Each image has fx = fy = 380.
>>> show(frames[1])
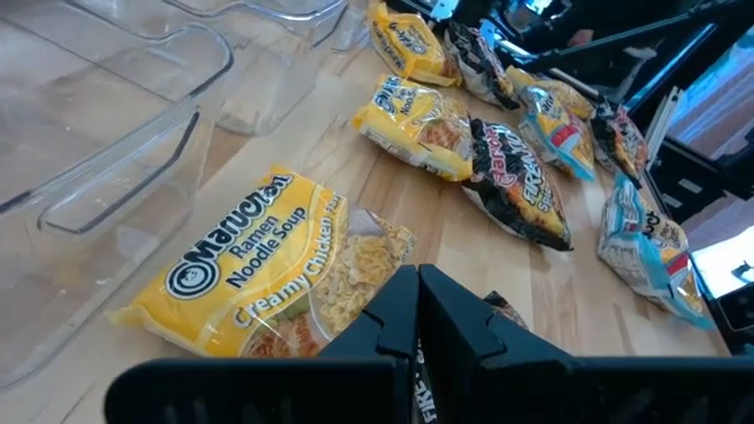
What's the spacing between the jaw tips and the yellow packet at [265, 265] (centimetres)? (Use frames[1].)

Roughly 11.3 cm

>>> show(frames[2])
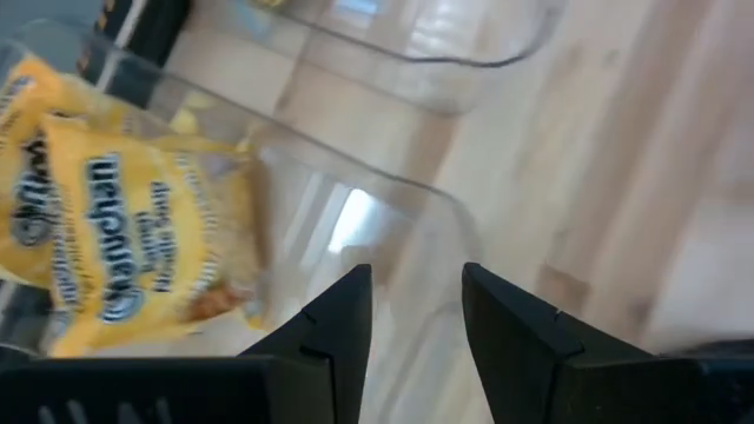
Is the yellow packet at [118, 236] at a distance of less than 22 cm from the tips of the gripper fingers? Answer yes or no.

Yes

